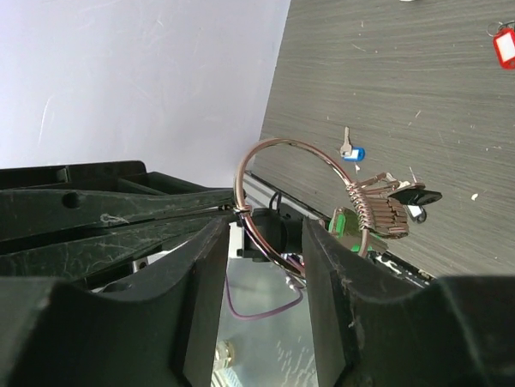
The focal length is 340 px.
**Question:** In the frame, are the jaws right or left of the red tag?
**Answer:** left

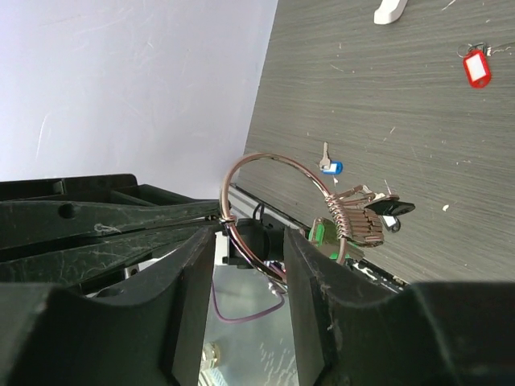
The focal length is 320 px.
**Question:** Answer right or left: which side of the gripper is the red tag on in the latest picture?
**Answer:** right

